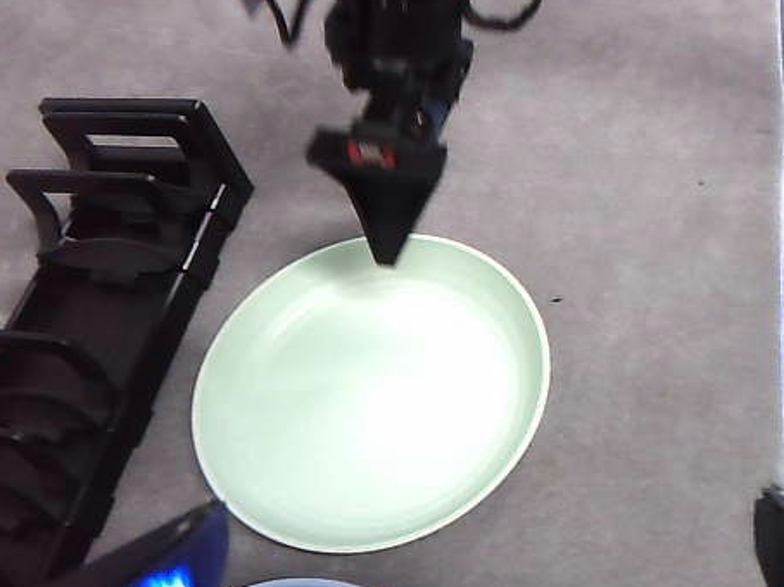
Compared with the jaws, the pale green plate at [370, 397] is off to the left.
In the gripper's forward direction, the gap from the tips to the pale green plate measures 311 millimeters.
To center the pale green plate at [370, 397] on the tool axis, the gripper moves 72 millimeters left and 105 millimeters down.
